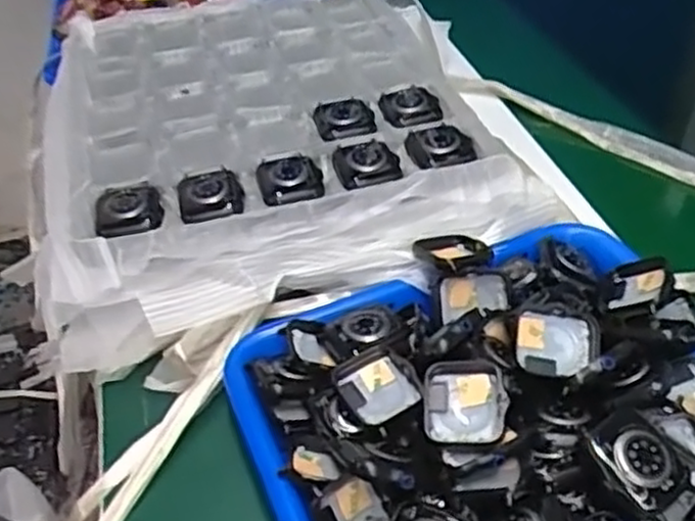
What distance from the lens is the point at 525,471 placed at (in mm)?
331

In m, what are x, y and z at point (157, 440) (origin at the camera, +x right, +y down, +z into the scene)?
(-0.099, 0.094, 0.390)

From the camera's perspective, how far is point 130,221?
0.45 metres

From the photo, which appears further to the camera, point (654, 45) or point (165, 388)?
point (654, 45)

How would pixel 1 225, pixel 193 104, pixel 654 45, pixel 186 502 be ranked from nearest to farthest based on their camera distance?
pixel 186 502
pixel 193 104
pixel 654 45
pixel 1 225

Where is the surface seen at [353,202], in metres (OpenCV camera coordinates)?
(0.003, -0.034, 0.446)

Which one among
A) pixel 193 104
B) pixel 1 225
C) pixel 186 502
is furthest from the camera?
pixel 1 225

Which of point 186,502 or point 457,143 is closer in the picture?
point 186,502

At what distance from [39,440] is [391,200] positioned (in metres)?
0.83

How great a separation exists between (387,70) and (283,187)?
0.616ft

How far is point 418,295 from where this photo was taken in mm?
441

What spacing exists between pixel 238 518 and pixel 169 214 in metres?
0.19

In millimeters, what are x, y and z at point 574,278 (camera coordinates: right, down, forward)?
(131, 10, 434)

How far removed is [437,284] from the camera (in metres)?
0.43

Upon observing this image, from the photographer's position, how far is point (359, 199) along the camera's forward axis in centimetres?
44.7

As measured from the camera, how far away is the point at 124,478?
1.261 feet

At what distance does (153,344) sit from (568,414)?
0.23 metres

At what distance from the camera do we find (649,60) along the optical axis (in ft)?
3.45

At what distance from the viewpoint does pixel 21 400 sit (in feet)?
3.55

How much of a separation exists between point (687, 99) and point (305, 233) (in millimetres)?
708

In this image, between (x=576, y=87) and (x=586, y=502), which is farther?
(x=576, y=87)

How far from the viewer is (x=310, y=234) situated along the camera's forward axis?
0.44 meters

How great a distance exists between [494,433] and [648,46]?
0.86 m
